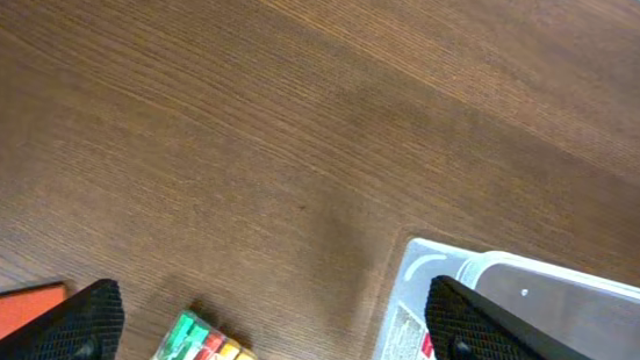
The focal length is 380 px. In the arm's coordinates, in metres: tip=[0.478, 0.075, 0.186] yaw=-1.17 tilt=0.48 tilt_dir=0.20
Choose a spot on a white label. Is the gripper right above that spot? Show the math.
White label: pixel (409, 350)
Where the gripper would land: (248, 211)
Gap right in the image ≈ 0.102 m
Gap up in the image ≈ -0.084 m
Image right, in the arm's axes = (cos(yaw), sin(yaw)) = (cos(-1.17), sin(-1.17)) = (0.390, -0.921)
Image up, in the arm's axes = (-sin(yaw), cos(yaw)) = (0.921, 0.390)
Move = gap right × image right + gap up × image up = 0.102 × (0.390, -0.921) + (-0.084) × (0.921, 0.390) = (-0.038, -0.127) m
Target = tip + move = (0.478, 0.075) + (-0.038, -0.127) = (0.440, -0.052) m
Length of the move = √((-0.038)² + (-0.127)²) = 0.133 m
Lined up (within 0.02 m)? 0.133 ≥ 0.02, so no
